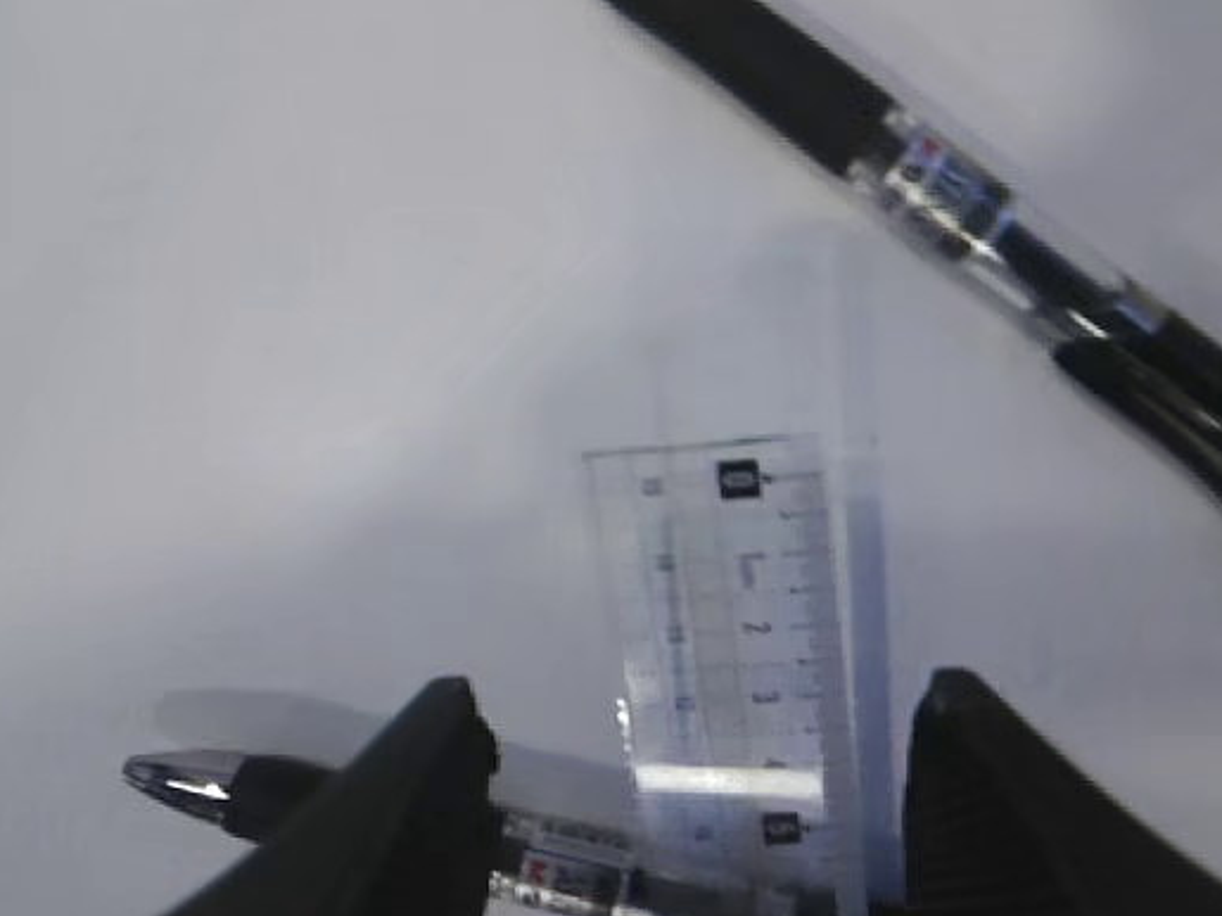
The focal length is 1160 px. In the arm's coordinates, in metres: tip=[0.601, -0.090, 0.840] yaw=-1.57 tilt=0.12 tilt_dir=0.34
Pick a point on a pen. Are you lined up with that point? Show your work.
Pen: pixel (530, 862)
Where the gripper would land: (693, 598)
Error right in the image ≈ -0.023 m
Error up in the image ≈ -0.043 m
Image right, in the arm's axes = (cos(yaw), sin(yaw)) = (cos(-1.57), sin(-1.57)) = (0.001, -1.000)
Image up, in the arm's axes = (-sin(yaw), cos(yaw)) = (1.000, 0.001)
Move = error right * image right + error up * image up = -0.023 * (0.001, -1.000) + (-0.043) * (1.000, 0.001) = (-0.043, 0.023) m
Goal = tip + move = (0.601, -0.090) + (-0.043, 0.023) = (0.558, -0.067) m
Length of the move = sqrt((-0.043)^2 + 0.023^2) = 0.049 m
Lined up (within 0.02 m)? 0.049 >= 0.02, so no
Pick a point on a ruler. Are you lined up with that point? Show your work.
Ruler: pixel (739, 722)
Where the gripper would land: (693, 598)
Error right in the image ≈ 0.006 m
Error up in the image ≈ -0.018 m
Image right, in the arm's axes = (cos(yaw), sin(yaw)) = (cos(-1.57), sin(-1.57)) = (0.001, -1.000)
Image up, in the arm's axes = (-sin(yaw), cos(yaw)) = (1.000, 0.001)
Move = error right * image right + error up * image up = 0.006 * (0.001, -1.000) + (-0.018) * (1.000, 0.001) = (-0.018, -0.006) m
Goal = tip + move = (0.601, -0.090) + (-0.018, -0.006) = (0.583, -0.096) m
Length of the move = sqrt((-0.018)^2 + (-0.006)^2) = 0.019 m
Lined up (within 0.02 m)? 0.019 < 0.02, so yes
